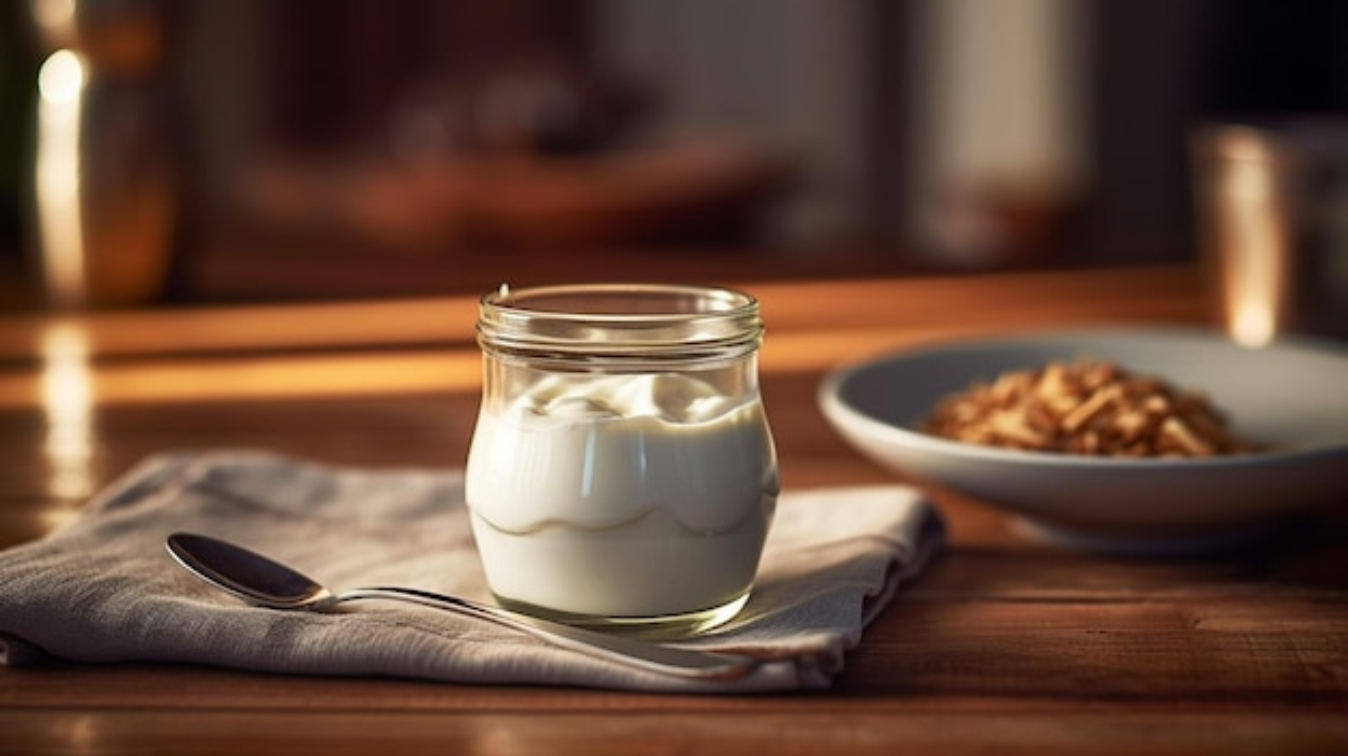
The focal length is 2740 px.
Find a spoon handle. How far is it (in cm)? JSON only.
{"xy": [580, 636], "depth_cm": 64.3}
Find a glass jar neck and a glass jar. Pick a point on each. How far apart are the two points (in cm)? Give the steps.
Glass jar neck: at (619, 326), depth ≈ 65.4 cm
Glass jar: at (621, 453), depth ≈ 65.0 cm
Offset across the image ≈ 3.0 cm
Depth offset = 65.4 − 65.0 = 0.4 cm
Straight-line distance = √(offset across the image² + depth offset²) = √(3.0² + 0.4²) = 3.0 cm
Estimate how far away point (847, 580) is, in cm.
69.3
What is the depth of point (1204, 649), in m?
0.668
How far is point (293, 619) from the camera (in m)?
0.658
